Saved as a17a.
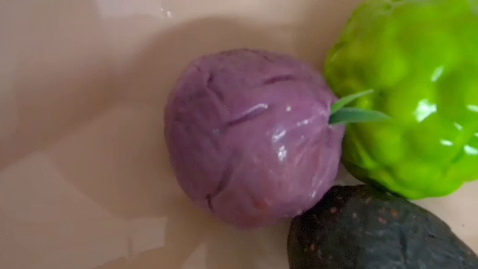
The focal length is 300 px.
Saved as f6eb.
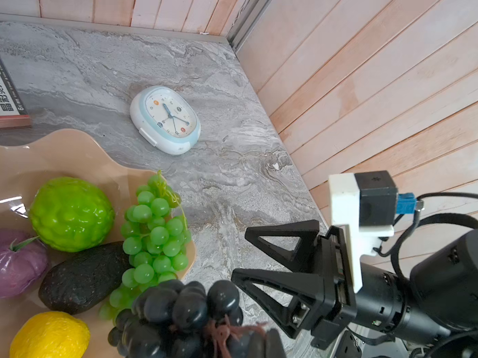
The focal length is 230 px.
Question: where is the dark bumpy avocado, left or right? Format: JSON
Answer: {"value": "left"}

